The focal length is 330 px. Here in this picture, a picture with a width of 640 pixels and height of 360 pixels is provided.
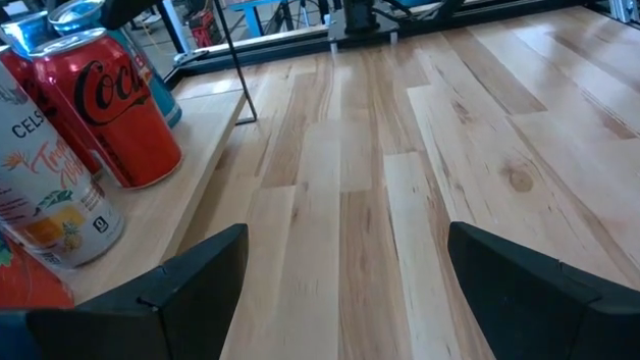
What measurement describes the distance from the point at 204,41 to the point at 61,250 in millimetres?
3895

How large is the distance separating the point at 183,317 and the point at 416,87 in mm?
431

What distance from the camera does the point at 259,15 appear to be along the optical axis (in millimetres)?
1708

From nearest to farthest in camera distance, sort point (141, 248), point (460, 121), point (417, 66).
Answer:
point (141, 248), point (460, 121), point (417, 66)

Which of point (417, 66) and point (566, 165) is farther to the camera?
point (417, 66)

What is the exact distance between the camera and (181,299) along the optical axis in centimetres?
6.5

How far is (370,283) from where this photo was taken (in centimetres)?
23.0

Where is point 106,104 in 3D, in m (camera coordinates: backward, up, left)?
(-0.243, 0.056, 0.158)

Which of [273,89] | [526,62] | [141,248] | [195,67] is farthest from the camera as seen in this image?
[195,67]

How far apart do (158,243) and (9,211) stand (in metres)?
0.084

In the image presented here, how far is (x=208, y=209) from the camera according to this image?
326 millimetres

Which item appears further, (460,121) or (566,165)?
(460,121)

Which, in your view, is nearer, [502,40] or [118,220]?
[118,220]

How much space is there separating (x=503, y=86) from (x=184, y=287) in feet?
1.436

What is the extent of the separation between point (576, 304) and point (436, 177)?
0.808 ft

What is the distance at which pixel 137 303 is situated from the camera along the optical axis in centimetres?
5.8

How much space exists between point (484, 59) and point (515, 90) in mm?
101

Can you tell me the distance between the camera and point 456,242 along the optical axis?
10.2cm

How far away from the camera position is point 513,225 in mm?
243

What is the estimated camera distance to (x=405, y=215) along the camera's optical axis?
0.272m

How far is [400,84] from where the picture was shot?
457 millimetres

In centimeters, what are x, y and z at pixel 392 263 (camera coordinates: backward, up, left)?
(-23.8, -6.1, -5.3)

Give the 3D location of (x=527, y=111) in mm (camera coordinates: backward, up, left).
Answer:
(-348, 73, -221)
